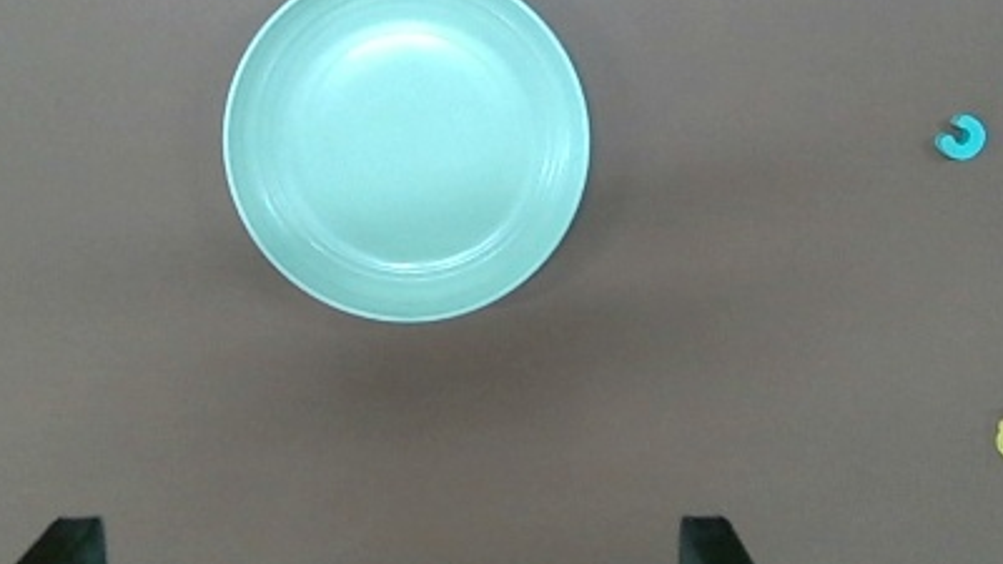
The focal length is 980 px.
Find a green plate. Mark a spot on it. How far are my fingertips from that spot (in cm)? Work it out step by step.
Where the fingertips would meet: at (395, 538), depth ≈ 16.4 cm
Green plate: at (404, 144), depth ≈ 54.4 cm
Forward = object depth − fingertip depth = 54.4 − 16.4 = 38.0 cm
Right of the fingertips ≈ -1.9 cm
Down from the fingertips ≈ -7.7 cm
Distance = √(forward² + right² + down²) = √(38.0² + (-1.9)² + (-7.7)²) = 38.8 cm
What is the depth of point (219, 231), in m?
0.559
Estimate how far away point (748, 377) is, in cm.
57.0
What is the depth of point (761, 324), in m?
0.565
